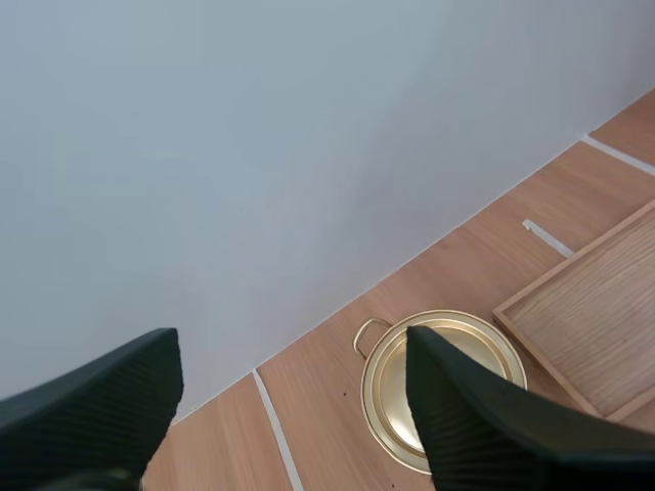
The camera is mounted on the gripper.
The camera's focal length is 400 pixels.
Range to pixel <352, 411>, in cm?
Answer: I'd say 50.7 cm.
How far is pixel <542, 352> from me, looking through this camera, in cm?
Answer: Roughly 44.7 cm from the viewpoint.
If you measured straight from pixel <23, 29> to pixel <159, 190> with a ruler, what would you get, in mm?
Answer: Looks like 146 mm.
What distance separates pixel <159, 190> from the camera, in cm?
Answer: The camera is 36.1 cm from pixel <159, 190>.
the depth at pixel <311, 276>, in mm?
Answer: Maybe 534 mm.
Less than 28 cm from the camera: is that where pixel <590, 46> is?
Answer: No.
